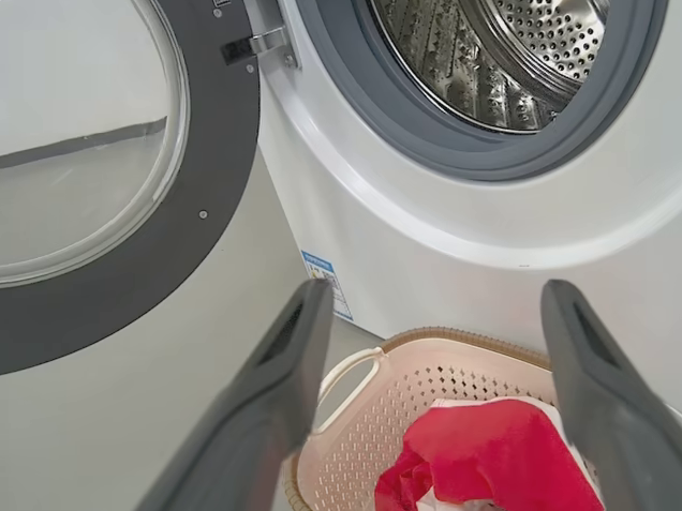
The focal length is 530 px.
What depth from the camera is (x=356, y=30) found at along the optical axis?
47.7 centimetres

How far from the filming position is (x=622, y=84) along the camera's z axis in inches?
11.41

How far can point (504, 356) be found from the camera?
1.606ft

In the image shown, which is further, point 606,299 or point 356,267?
point 356,267

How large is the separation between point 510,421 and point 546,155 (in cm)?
21.0

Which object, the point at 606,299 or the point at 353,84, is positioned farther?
the point at 353,84

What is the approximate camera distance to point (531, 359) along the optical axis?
18.49 inches

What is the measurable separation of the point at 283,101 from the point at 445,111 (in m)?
0.170

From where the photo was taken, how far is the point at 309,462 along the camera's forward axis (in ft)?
1.541

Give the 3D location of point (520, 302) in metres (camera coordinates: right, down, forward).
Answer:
(0.161, 0.043, 0.461)

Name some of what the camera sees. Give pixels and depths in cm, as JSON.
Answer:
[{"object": "basket", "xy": [443, 339], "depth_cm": 52.6}]

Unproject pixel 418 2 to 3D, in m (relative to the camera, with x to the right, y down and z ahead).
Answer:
(0.078, -0.260, 0.514)

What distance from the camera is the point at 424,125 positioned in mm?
482

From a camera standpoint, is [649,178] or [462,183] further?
[462,183]

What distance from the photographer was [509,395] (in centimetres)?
49.7

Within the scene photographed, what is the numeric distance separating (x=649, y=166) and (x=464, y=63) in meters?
0.276

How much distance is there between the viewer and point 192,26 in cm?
44.5

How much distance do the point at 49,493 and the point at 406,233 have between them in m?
0.509
